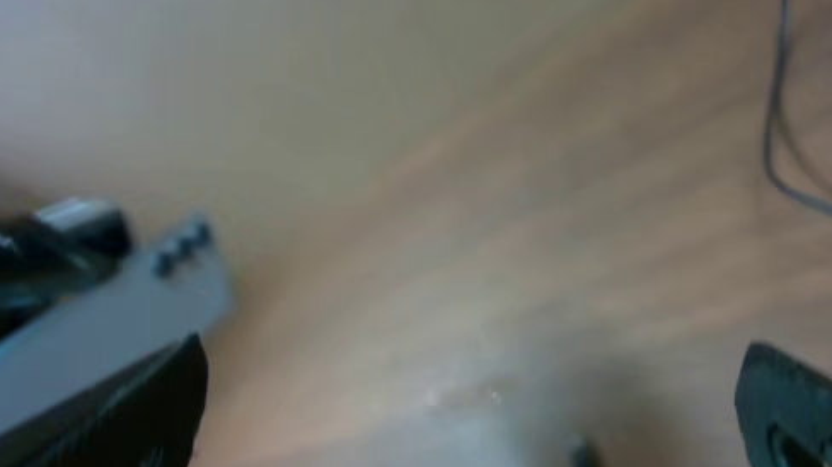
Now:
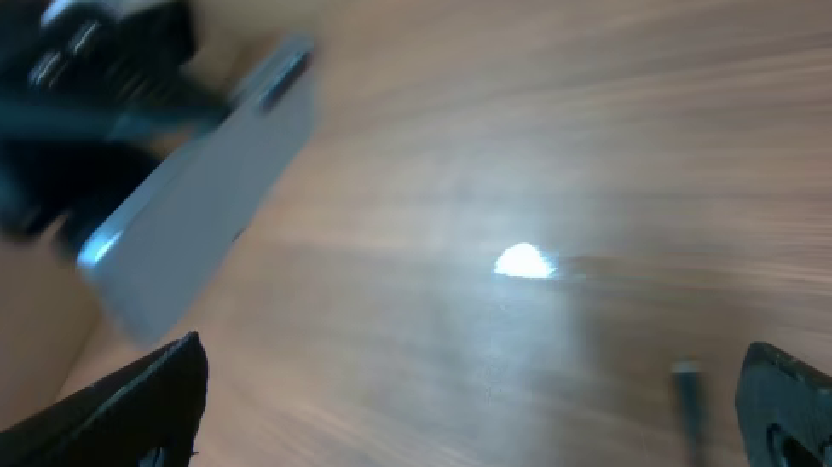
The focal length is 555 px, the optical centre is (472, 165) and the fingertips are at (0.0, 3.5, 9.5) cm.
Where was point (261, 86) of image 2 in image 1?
[156, 251]
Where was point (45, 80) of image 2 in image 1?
out of view
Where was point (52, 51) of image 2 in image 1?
out of view
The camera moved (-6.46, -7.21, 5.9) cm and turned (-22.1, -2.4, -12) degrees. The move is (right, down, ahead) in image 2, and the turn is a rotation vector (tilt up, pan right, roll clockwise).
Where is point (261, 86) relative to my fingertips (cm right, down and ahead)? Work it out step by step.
In image 1: (156, 251)
Lens distortion: small
With the camera's turn undone = (156, 251) rotated by (22.1, 2.4, 12) degrees = (187, -31)
Parallax in y = -31 - 86 = -117 px
Pixels from centre = -31 - 165 = -196 px
Depth = (focal length * move down - pixels from centre * move ahead) / parallax = (555 * (-7.21) - (-196) * 5.9) / (-117) = (-4001.55 - (-1156.4)) / (-117) = -2845.15 / (-117) = 24.3 cm
Right of the camera = (x - centre x) * depth / focal length = (261 - 472) * 24.3 / 555 = -9.2 cm
Down from the camera = (y - centre y) * depth / focal length = (86 - 165) * 24.3 / 555 = -3.5 cm
From the fingertips = (right, down, depth) - fingertips = (-9.2, -3.5, 24.3) - (0.0, 3.5, 9.5) = (-9.2, -7.0, 14.8) cm
Would closing now pinch that exact spot? no
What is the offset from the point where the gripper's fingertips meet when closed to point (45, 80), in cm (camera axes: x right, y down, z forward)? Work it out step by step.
In image 1: out of view, so can't triangulate
Depth by eye ≈ 19.7 cm
Right of the camera ≈ -15.4 cm
Down from the camera ≈ -3.0 cm
From the fingertips = (right, down, depth) - fingertips = (-15.4, -3.0, 19.7) - (0.0, 3.5, 9.5) = (-15.4, -6.5, 10.2) cm
Would closing now pinch that exact spot? no
